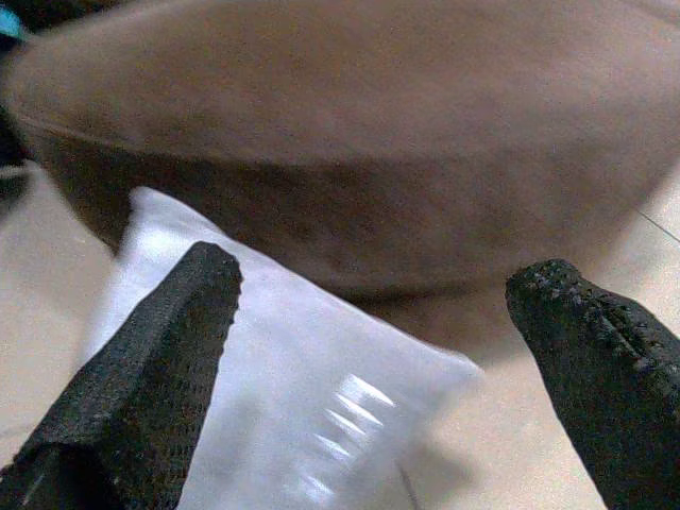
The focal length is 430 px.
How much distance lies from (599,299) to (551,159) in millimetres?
282

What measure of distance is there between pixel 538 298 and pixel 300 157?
0.23 meters

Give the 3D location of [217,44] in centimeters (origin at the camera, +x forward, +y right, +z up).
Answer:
(32.2, -9.3, 16.0)

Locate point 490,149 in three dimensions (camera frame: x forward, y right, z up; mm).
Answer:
(306, 109, 76)

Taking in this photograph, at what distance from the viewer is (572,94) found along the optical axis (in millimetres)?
305

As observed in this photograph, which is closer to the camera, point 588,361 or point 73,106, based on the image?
point 588,361

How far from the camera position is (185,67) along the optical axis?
313mm

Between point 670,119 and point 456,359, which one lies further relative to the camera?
point 670,119

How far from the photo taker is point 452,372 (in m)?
0.28

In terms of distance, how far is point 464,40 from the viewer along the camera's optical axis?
0.31 meters

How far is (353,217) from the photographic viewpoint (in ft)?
1.09

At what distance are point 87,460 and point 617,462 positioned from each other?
80 mm

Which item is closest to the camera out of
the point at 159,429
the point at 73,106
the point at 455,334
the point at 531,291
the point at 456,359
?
the point at 159,429

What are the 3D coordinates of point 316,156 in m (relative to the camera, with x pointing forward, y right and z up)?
(0.299, -0.016, 0.069)

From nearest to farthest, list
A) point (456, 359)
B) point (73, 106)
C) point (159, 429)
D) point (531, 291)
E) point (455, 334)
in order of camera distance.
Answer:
point (159, 429), point (531, 291), point (456, 359), point (73, 106), point (455, 334)

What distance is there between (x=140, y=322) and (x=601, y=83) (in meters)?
0.36

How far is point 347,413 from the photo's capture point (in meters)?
0.25

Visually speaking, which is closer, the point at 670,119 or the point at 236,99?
the point at 236,99

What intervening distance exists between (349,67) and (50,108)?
25.1 cm

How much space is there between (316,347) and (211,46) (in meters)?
0.24

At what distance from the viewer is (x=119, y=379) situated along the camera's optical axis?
0.06m

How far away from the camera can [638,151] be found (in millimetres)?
352

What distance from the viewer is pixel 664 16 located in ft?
1.16
